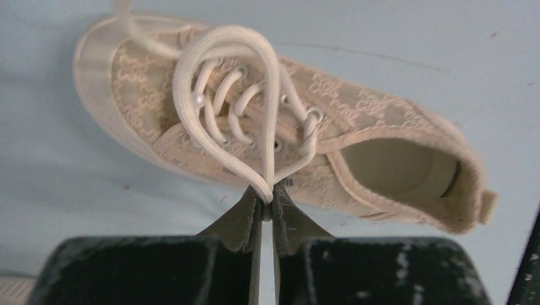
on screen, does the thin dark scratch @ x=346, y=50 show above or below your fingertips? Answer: Above.
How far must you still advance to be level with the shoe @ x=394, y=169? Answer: 0.008 m.
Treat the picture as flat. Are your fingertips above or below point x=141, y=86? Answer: Below.
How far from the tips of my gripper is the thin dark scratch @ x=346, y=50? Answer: 0.115 m.
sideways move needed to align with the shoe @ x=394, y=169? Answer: Right 0.071 m.
